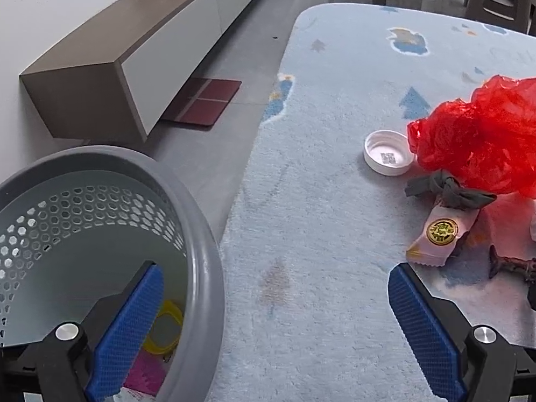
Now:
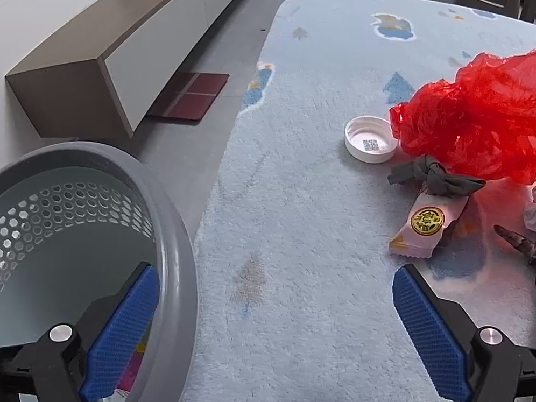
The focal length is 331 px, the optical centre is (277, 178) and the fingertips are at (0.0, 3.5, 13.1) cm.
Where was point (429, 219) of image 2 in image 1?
[443, 230]
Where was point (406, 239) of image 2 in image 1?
[421, 249]
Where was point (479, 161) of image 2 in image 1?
[491, 177]
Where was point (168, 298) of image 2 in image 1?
[198, 299]
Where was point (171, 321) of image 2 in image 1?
[200, 322]
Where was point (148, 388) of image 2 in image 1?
[179, 385]
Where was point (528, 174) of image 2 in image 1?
out of view
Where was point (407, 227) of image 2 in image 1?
[423, 237]
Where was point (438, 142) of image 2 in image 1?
[453, 158]
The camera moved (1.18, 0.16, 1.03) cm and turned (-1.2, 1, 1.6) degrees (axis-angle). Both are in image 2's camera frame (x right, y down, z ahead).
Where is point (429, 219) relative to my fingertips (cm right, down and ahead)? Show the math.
In image 1: (443, 230)
Lens distortion: too large to triangulate
Estimated depth: about 16.6 cm
Right of the camera: about 8.2 cm
Down from the camera: about 2.3 cm
From the fingertips = (right, down, depth) - fingertips = (8.2, 2.3, 16.6) - (0.0, 3.5, 13.1) = (8.2, -1.2, 3.5) cm
Would closing now pinch that exact spot? no
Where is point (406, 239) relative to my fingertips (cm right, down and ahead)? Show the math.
In image 1: (421, 249)
Lens distortion: too large to triangulate
Estimated depth: about 17.0 cm
Right of the camera: about 7.0 cm
Down from the camera: about 3.4 cm
From the fingertips = (right, down, depth) - fingertips = (7.0, 3.4, 17.0) - (0.0, 3.5, 13.1) = (7.0, -0.1, 3.9) cm
Would closing now pinch that exact spot? no
